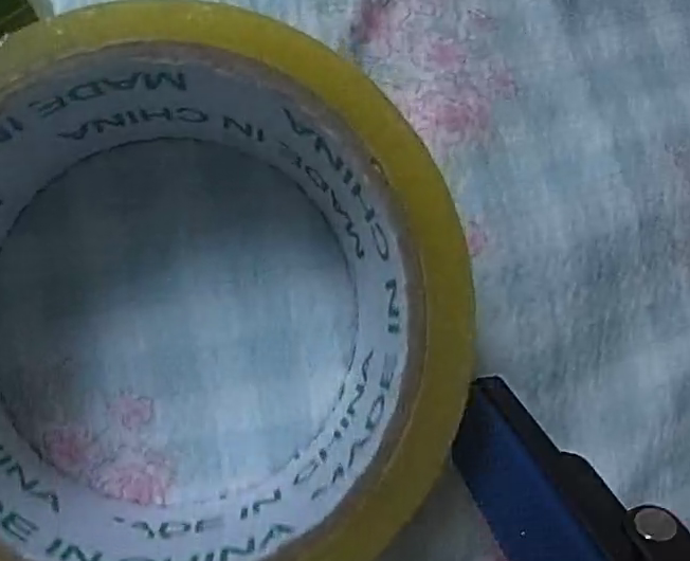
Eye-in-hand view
[INFO] yellow tape roll in frame: True
